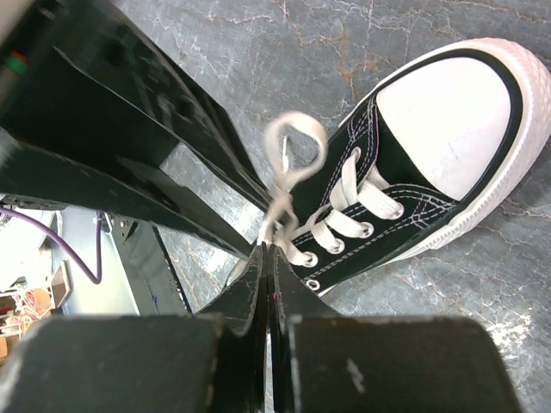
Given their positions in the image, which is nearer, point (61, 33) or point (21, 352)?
point (21, 352)

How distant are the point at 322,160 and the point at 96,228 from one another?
49.0 centimetres

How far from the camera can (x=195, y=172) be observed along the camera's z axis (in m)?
0.37

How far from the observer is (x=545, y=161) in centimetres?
15.5

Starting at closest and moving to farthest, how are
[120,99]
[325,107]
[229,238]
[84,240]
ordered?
[120,99]
[229,238]
[325,107]
[84,240]

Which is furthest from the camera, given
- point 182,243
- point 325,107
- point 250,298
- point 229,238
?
point 182,243

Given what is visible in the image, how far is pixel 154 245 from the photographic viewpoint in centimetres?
43.7

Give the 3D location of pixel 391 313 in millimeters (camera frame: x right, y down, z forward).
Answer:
(74, 68, 213)

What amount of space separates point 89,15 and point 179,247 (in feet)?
1.05

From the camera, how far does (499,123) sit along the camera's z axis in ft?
0.43

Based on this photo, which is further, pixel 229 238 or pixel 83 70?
pixel 229 238

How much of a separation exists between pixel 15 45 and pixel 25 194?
0.05 m

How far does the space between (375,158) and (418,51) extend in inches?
3.13

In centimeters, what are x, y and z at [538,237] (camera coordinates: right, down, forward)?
(12.5, 1.5, 15.8)

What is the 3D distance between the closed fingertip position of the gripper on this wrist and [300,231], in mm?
37

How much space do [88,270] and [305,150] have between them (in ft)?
1.19

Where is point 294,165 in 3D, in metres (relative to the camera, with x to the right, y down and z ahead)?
(0.016, -0.033, 0.265)

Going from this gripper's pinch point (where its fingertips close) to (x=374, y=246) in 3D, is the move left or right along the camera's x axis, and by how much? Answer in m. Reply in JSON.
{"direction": "right", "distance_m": 0.054}

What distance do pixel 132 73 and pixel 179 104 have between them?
0.070 feet

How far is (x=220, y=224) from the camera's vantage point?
180mm

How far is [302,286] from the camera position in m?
0.10

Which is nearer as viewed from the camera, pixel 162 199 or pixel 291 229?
pixel 162 199

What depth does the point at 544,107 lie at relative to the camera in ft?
0.42

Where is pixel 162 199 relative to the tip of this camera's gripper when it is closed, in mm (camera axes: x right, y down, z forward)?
(-48, -24, 0)

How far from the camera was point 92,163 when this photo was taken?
5.10 inches

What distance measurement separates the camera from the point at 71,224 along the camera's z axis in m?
0.69

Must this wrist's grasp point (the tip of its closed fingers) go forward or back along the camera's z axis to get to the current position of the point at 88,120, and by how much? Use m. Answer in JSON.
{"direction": "back", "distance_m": 0.019}
